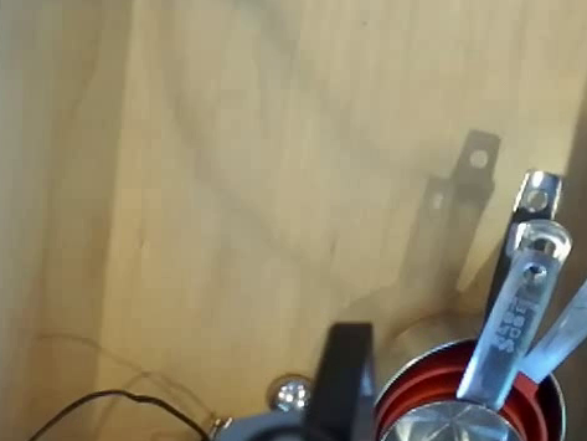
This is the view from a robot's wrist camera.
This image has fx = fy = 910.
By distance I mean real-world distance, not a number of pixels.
- spatial distance the point at x=497, y=288 to the point at x=256, y=119: 12.1 cm
- the point at x=36, y=131 distance from viewpoint: 35.0 cm
- the point at x=509, y=415–the point at x=539, y=211 distance: 8.9 cm
- camera range to the point at x=509, y=415: 37.6 cm
- farther from viewpoint the point at x=39, y=117 vs the point at x=46, y=367: the point at x=46, y=367
